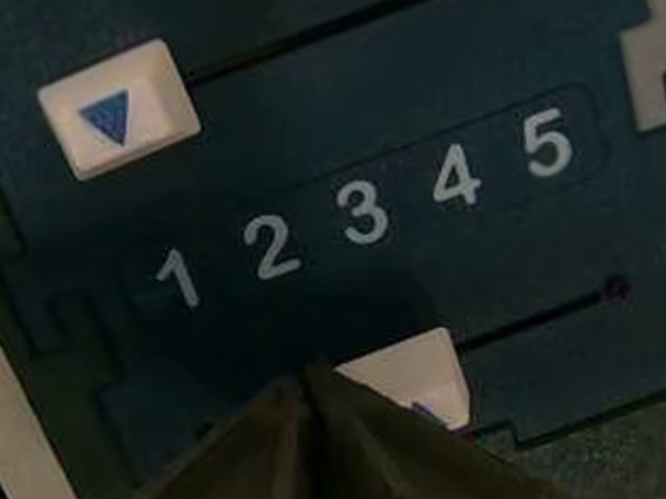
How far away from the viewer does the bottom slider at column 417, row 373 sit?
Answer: About 5.8 inches
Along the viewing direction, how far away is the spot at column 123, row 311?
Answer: About 5.5 inches
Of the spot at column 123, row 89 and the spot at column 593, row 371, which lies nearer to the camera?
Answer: The spot at column 123, row 89
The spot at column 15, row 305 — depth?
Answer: About 5.3 inches
